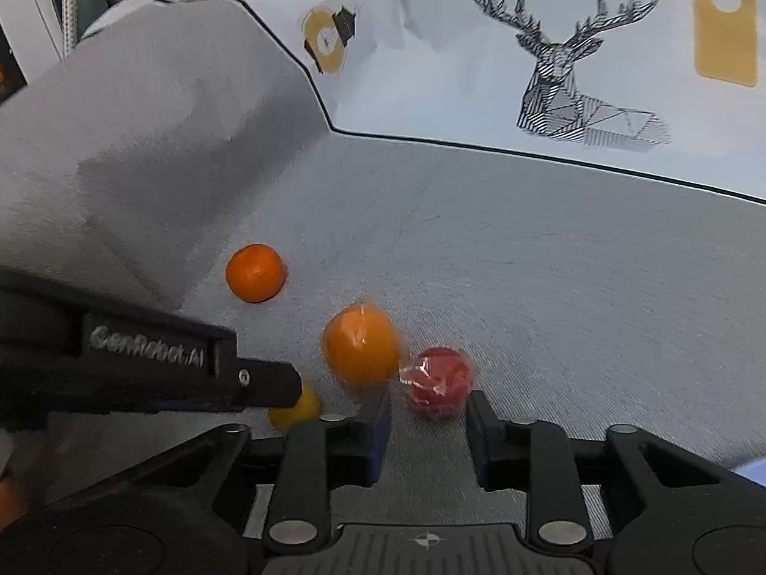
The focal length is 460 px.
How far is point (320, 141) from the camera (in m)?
0.36
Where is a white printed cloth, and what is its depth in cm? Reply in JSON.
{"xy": [586, 35], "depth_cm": 34.9}
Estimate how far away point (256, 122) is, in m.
0.29
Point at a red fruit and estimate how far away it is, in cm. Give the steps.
Pixel: (439, 383)
Edge pixels: (421, 414), (452, 348)
Span in the image = √((452 - 421)² + (414 - 348)²) = 73 px
True span ≈ 3.3 cm
Distance from the camera = focal length · true span / span in the image = 460 · 3.3 / 73 = 20.8 cm
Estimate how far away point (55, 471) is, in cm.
20.0
